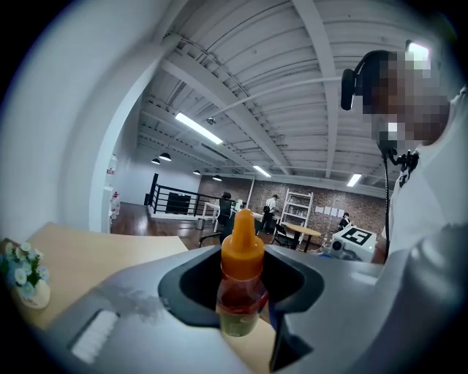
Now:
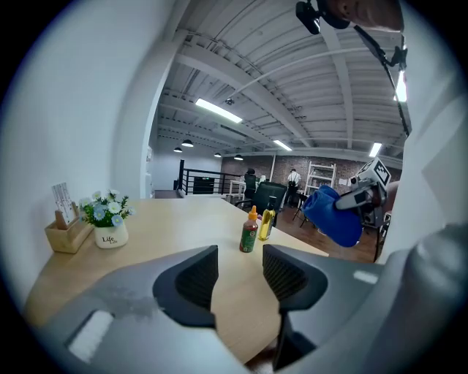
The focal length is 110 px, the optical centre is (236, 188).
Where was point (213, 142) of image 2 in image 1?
[194, 159]
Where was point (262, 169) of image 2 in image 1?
[240, 191]
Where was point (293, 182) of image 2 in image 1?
[268, 208]
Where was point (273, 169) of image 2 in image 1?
[251, 193]
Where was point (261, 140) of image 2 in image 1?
[241, 164]
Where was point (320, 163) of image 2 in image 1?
[297, 191]
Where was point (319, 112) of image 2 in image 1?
[301, 142]
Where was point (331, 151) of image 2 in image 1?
[309, 180]
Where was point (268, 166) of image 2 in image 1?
[246, 190]
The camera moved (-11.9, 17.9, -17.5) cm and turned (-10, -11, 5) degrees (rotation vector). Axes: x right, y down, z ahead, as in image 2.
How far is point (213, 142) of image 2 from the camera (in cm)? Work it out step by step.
In image 1: (194, 159)
Lens distortion: small
Corrected for the turn = (194, 159) rotated by (10, 11, -5) degrees = (212, 143)
Disparity in x = 212 - 213 = -1 px, too small to triangulate
Estimated depth ~ 550.0 cm
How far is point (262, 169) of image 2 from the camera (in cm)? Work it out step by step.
In image 1: (240, 191)
Lens distortion: small
Corrected for the turn = (240, 191) rotated by (10, 11, -5) degrees = (261, 170)
Disparity in x = 261 - 262 = -1 px, too small to triangulate
Estimated depth ~ 530.2 cm
